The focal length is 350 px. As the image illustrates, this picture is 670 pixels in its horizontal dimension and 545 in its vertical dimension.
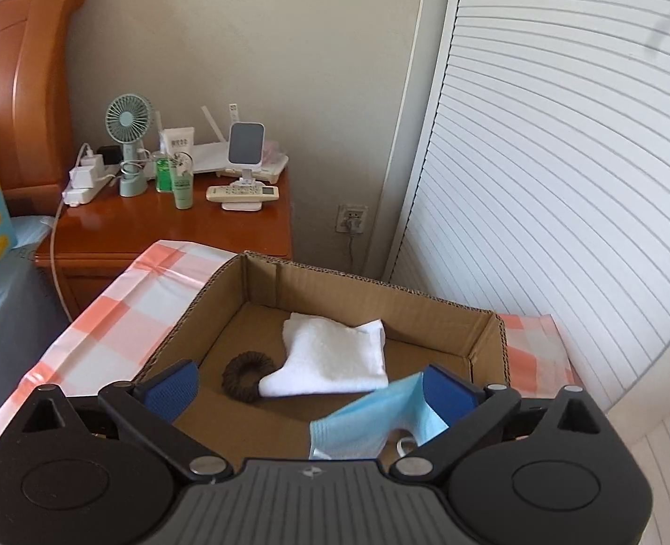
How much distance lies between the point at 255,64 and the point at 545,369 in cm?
81.5

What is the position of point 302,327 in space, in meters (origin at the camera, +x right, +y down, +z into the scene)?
(-0.029, 0.049, 0.313)

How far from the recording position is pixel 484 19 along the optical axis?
1.666 feet

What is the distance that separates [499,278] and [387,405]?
0.417m

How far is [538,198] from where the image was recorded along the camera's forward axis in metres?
0.451

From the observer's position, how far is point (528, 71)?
428mm

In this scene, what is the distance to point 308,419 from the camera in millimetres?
257

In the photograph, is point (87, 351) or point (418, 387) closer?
point (418, 387)

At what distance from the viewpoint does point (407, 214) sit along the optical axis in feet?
3.099

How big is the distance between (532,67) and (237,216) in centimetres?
57.3

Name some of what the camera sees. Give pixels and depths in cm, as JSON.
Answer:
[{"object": "cardboard box", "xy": [488, 337], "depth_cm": 30.0}]

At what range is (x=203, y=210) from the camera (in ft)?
2.001

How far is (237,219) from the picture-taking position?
0.603 metres

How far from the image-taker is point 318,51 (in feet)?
2.307

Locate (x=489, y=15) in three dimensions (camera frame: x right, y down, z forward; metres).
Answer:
(0.306, -0.495, 0.489)

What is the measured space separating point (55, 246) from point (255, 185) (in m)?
0.420

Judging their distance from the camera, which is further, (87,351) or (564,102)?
(564,102)

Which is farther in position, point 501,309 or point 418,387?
point 501,309
